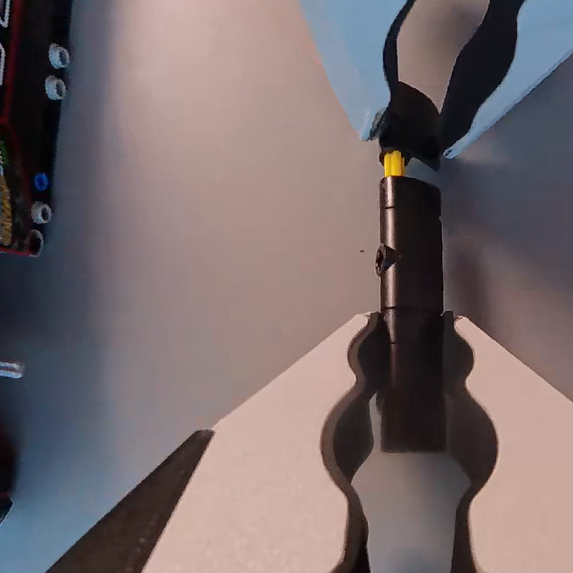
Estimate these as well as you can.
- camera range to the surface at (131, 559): 0.075 m
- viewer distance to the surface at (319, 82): 0.167 m
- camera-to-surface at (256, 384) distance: 0.164 m
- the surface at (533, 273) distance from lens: 0.149 m
